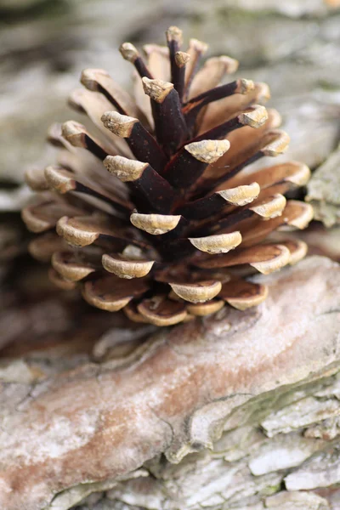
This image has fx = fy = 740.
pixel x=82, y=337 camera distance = 0.157 m
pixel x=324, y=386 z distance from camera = 0.133 m
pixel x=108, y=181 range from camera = 0.144 m
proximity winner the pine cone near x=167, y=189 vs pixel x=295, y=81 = The pine cone near x=167, y=189
